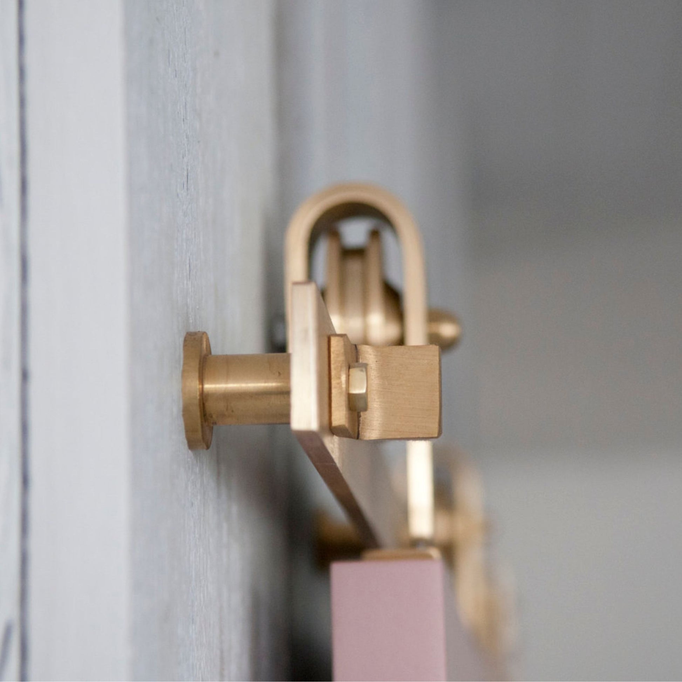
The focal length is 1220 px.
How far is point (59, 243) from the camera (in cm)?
29.2
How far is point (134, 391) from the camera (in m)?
0.293
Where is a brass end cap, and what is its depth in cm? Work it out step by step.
Location: (194, 390)
Edges: (193, 331), (196, 449)
Size in the image = √((196 - 193)² + (449 - 331)²) = 118 px
Real size ≈ 3.2 cm
Depth = focal length · real size / size in the image = 1220 · 3.2 / 118 = 33.1 cm
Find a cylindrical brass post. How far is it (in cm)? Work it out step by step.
Location: (247, 389)
Edges: (203, 389), (290, 388)
Size in the image = √((290 - 203)² + (389 - 388)²) = 87 px
Real size ≈ 2.4 cm
Depth = focal length · real size / size in the image = 1220 · 2.4 / 87 = 33.7 cm
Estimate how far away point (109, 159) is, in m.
0.292
